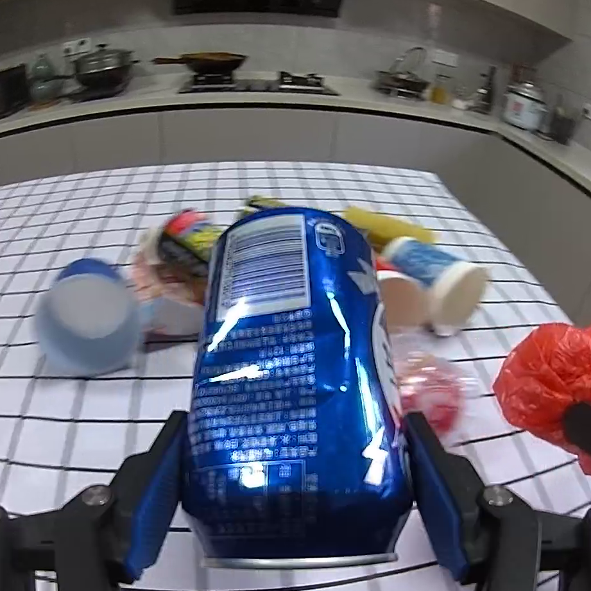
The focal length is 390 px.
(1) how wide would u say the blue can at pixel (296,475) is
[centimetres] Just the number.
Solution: 5
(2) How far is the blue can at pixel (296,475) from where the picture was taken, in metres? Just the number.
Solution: 0.08
